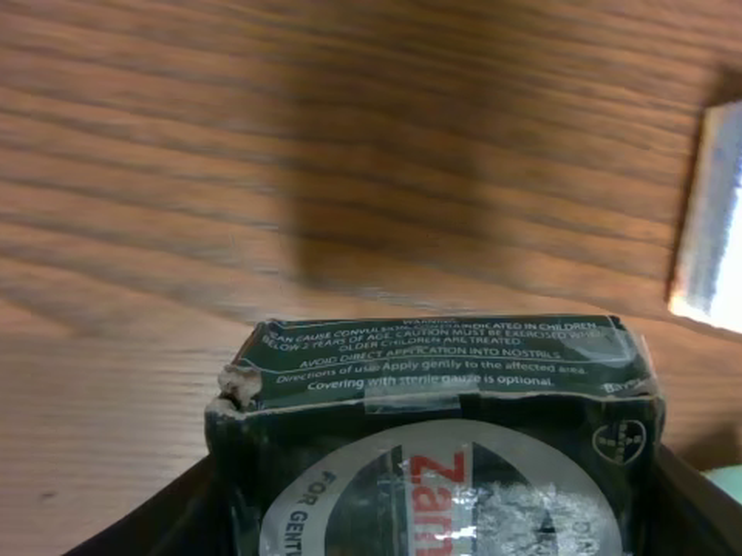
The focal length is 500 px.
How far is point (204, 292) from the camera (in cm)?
16.1
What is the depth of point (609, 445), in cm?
6.8
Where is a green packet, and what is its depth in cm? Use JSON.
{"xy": [424, 437], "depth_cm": 6.5}
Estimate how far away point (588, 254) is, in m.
0.177
